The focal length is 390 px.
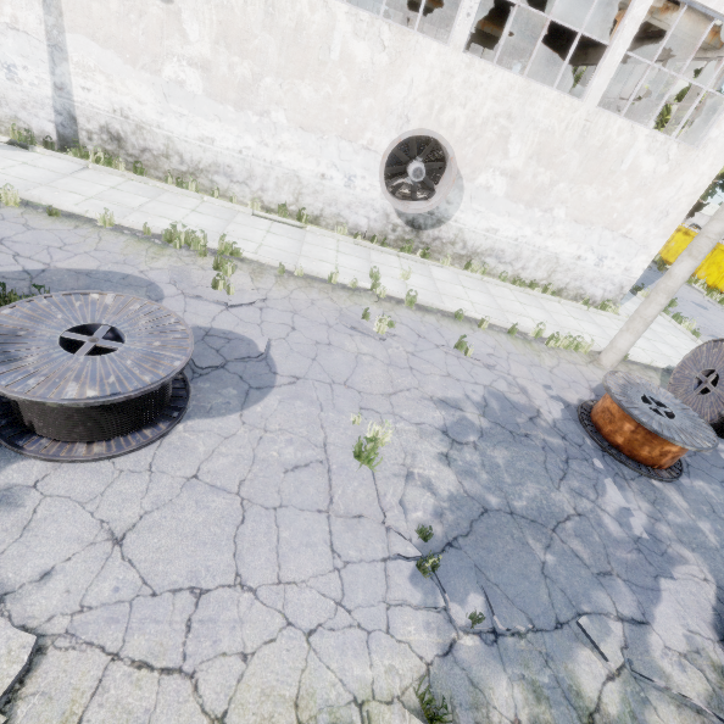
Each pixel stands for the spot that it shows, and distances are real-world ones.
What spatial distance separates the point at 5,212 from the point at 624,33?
14.9 m

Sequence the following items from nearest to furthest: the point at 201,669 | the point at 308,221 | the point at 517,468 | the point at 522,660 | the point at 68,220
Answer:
the point at 201,669 → the point at 522,660 → the point at 517,468 → the point at 68,220 → the point at 308,221

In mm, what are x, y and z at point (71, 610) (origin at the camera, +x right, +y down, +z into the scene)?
(-2364, 2016, 3231)

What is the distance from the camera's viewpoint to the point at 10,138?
10.7m

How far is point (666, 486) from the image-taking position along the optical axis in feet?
22.6

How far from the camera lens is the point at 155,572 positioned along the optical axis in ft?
11.8

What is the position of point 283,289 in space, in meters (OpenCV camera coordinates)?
(-1.71, -1.59, 8.50)

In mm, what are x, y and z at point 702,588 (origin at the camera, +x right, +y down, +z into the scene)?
(4663, 3090, 5317)

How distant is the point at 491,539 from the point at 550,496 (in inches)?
59.5

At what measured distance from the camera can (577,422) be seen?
25.4 feet

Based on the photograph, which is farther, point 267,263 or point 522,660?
point 267,263

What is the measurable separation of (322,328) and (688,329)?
16.0 metres

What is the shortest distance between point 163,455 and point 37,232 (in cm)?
600

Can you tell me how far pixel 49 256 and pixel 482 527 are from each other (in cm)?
836

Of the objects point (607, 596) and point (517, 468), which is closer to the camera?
point (607, 596)

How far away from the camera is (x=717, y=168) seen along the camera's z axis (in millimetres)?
11698

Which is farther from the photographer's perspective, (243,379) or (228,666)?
(243,379)

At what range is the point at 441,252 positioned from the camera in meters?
13.1

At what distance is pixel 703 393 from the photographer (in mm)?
8870

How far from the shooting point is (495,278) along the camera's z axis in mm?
13622

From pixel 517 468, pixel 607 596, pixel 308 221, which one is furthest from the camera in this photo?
pixel 308 221

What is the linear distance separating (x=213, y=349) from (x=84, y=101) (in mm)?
9347

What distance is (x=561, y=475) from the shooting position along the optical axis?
6.30 m
